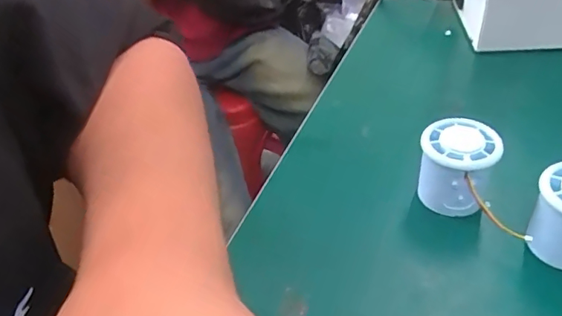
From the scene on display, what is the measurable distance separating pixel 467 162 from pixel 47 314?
28.5cm

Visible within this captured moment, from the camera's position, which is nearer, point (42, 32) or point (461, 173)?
point (42, 32)

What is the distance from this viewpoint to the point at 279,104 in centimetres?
96.3

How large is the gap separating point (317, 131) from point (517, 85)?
21.2 centimetres

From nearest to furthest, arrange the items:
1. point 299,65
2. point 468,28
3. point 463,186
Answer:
point 463,186 < point 468,28 < point 299,65

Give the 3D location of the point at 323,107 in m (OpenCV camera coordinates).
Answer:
(0.041, -0.049, 0.505)

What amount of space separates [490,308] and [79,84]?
0.956 ft

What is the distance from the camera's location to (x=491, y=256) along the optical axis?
384 mm

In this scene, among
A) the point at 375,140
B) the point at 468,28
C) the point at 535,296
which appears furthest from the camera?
the point at 468,28

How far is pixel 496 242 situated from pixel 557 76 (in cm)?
23.4

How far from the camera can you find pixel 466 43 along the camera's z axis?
61.5 cm

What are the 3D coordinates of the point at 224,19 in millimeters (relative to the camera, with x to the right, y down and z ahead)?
(-110, -267, 1007)

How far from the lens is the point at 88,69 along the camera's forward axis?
10.73 inches

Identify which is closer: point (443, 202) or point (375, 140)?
point (443, 202)

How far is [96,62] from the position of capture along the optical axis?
0.278m

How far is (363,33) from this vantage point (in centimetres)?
65.1

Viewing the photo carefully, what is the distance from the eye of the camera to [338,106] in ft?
1.677

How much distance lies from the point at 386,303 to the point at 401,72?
0.296 meters

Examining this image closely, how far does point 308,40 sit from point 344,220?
65.5 cm

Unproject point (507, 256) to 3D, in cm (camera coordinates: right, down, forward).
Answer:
(16.7, 7.3, 38.0)

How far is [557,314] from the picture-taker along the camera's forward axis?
1.093ft

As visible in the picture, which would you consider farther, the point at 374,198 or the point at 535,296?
the point at 374,198

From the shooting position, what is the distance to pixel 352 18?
1117 mm
